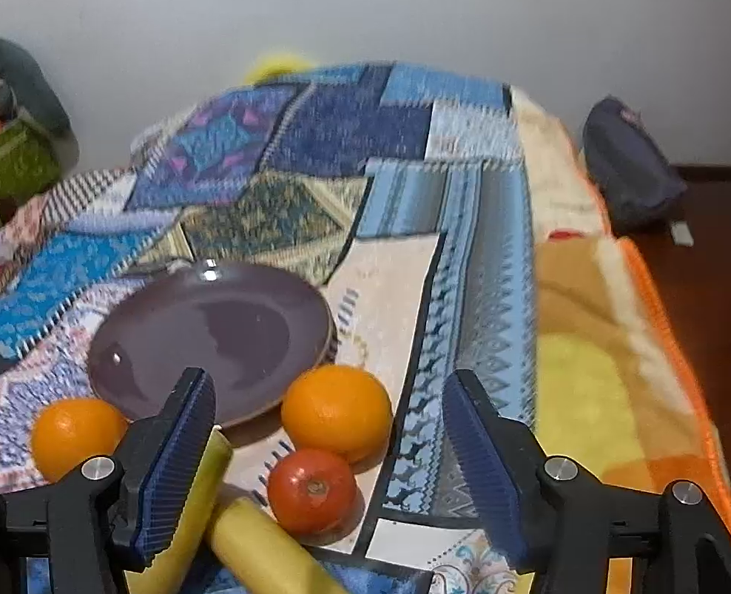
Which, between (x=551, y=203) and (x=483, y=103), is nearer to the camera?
(x=551, y=203)

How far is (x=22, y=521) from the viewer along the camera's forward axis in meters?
0.056

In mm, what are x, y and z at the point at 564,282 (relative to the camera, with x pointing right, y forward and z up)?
(144, 310, 9)

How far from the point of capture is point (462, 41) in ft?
4.243

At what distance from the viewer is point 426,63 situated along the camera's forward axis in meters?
1.348

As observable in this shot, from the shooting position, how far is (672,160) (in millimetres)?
1536

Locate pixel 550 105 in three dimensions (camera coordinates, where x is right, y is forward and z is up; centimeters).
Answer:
(66.6, 142.4, 66.1)

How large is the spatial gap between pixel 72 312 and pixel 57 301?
4.8 cm

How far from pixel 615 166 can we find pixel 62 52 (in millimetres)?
2020

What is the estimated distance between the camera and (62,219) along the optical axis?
0.878 m

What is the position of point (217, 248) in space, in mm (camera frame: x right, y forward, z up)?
(-152, 452, 50)

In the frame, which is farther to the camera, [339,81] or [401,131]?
[339,81]

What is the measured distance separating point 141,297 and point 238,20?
125.3cm

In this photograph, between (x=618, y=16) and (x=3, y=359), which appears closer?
(x=3, y=359)

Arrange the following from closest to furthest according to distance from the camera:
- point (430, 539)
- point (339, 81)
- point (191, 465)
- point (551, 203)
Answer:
point (191, 465)
point (430, 539)
point (551, 203)
point (339, 81)

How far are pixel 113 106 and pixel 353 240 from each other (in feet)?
4.783

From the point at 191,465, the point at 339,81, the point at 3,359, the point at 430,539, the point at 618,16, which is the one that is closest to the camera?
the point at 191,465

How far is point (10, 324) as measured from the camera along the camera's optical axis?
1.214ft

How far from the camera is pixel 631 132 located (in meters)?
1.293

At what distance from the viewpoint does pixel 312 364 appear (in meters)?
0.310

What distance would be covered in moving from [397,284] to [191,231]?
26.4 centimetres

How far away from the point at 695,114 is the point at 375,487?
1.948m

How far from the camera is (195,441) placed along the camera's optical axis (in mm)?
96
